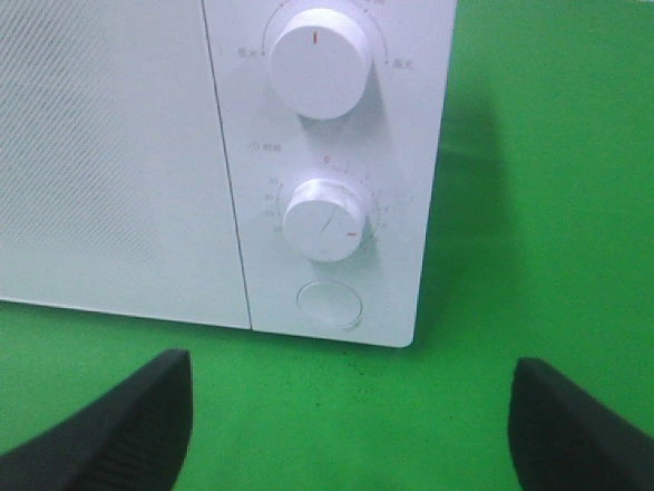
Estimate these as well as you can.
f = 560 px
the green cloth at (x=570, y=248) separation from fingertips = 33.6 centimetres
